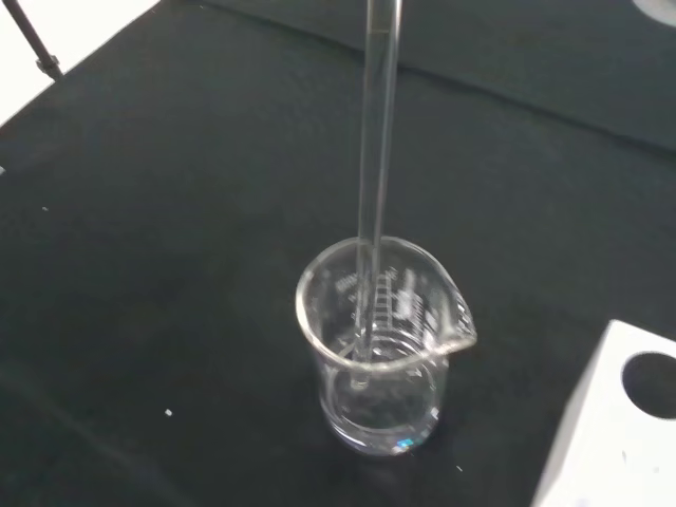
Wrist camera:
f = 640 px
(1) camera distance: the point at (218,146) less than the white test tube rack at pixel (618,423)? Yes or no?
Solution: No.
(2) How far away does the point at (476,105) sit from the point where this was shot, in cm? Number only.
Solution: 48.7
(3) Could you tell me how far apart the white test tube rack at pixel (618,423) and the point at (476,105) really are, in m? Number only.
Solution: 0.296
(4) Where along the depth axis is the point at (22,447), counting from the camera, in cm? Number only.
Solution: 34.9
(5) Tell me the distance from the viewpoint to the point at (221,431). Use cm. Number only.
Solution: 34.7
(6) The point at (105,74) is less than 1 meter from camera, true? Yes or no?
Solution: Yes.
